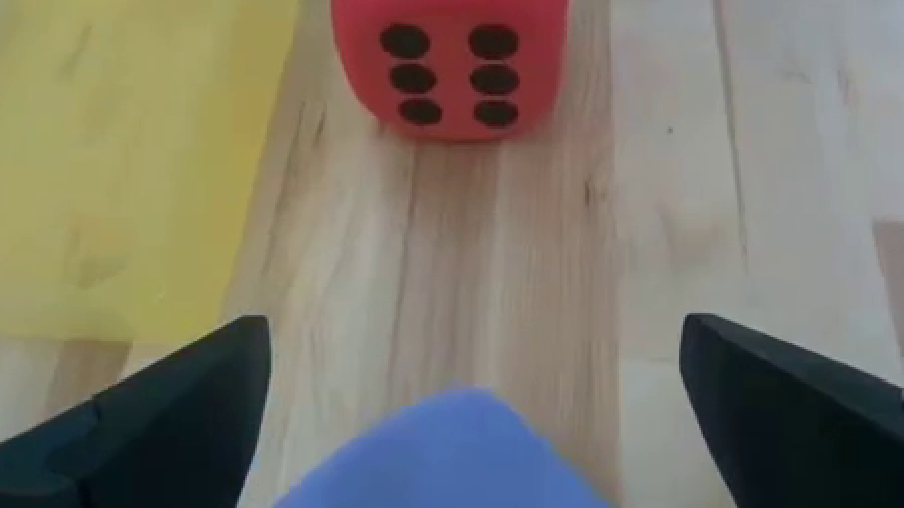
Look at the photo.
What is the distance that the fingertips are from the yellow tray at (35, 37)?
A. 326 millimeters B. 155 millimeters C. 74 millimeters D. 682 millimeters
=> A.
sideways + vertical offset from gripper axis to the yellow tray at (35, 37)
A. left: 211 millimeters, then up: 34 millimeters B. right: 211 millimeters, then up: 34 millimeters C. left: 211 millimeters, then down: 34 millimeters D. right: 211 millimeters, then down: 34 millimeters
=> A.
